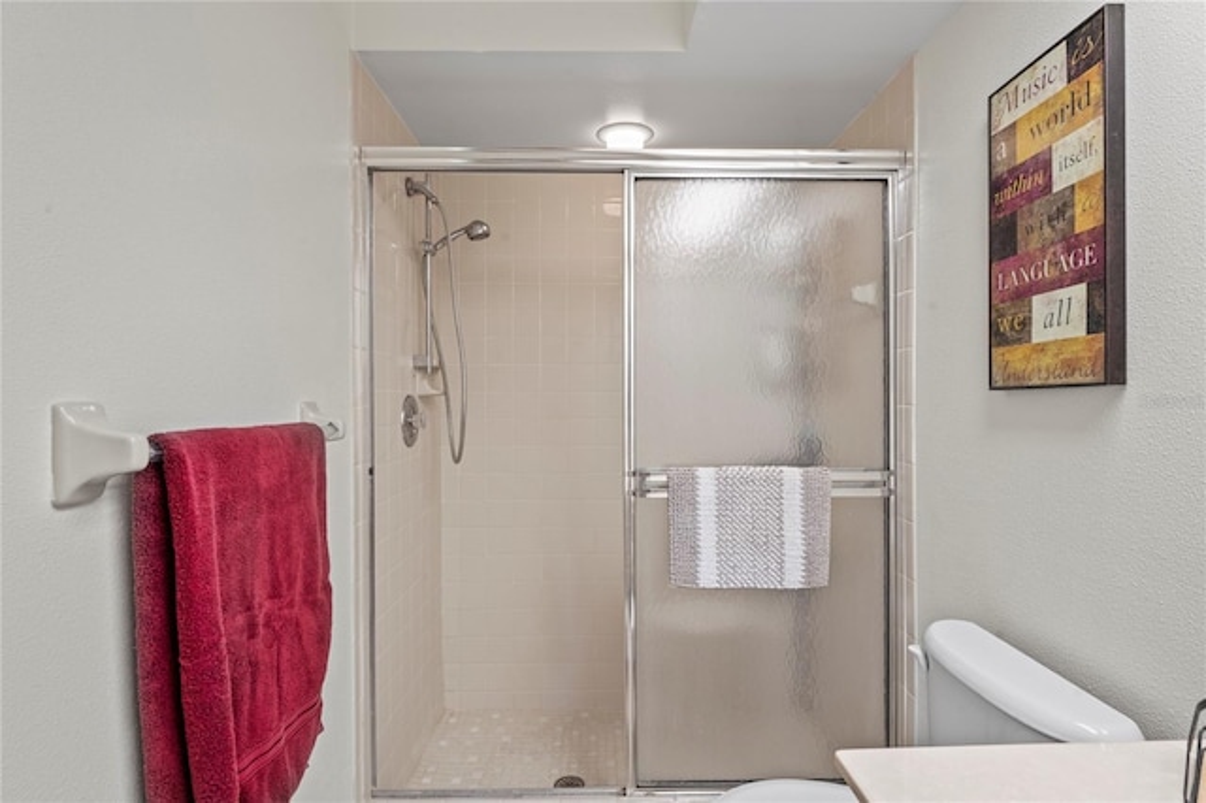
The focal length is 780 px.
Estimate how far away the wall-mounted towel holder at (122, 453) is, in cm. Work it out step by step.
Edges: (50, 436), (344, 436)
Real span ≈ 31.7 cm
Span in the image = 344 − 50 = 294 px
Depth = focal length × real span / span in the image = 780 × 31.7 / 294 = 84.1 cm
